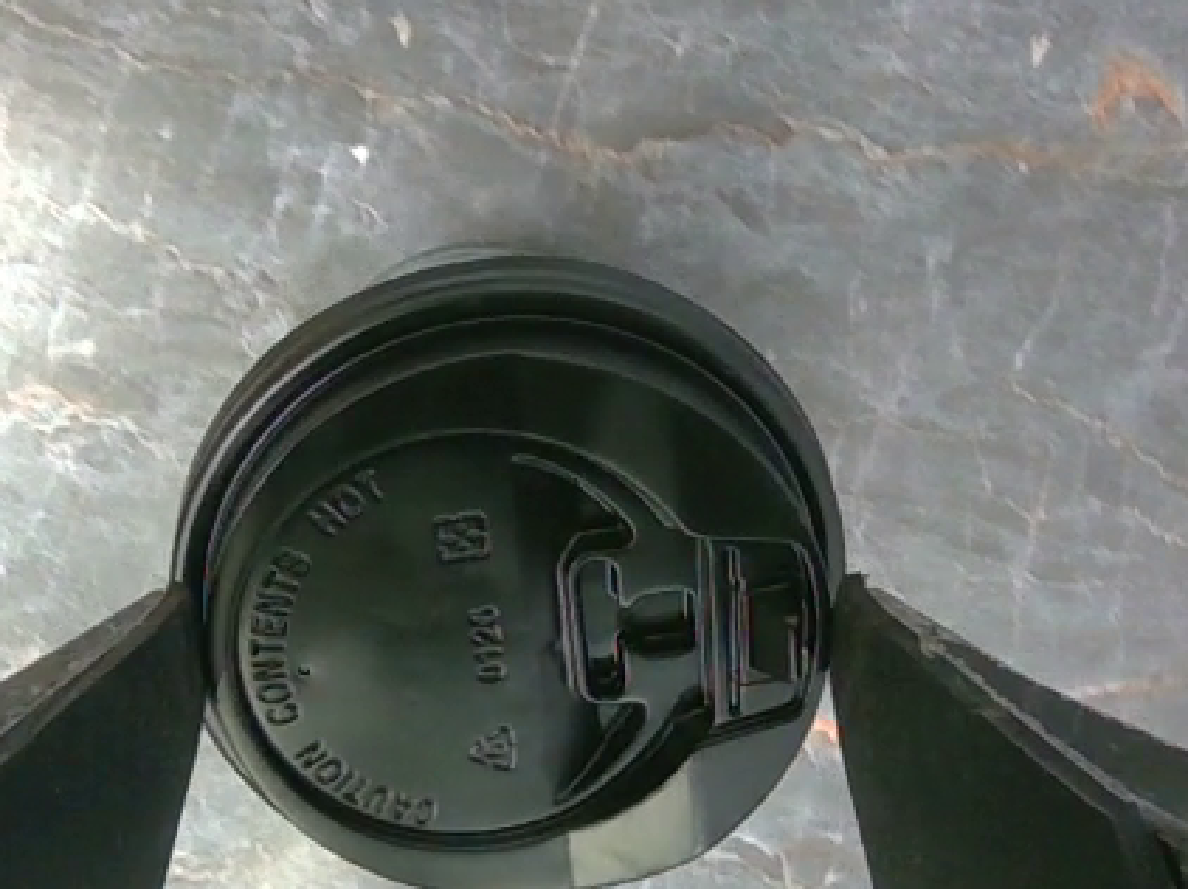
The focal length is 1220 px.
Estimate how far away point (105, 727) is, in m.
0.113
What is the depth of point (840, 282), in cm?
24.8
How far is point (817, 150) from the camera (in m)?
0.240
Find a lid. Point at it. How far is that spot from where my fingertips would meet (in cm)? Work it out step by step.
Where the fingertips would meet: at (516, 614), depth ~ 15.0 cm
Lid: at (513, 535), depth ~ 14.9 cm
Forward = object depth - fingertip depth = 14.9 - 15.0 = -0.1 cm
Right of the fingertips ~ 0.0 cm
Down from the fingertips ~ -1.0 cm
Straight-line distance = sqrt(forward**2 + right**2 + down**2) = sqrt((-0.1)**2 + 0.0**2 + (-1.0)**2) = 1.0 cm
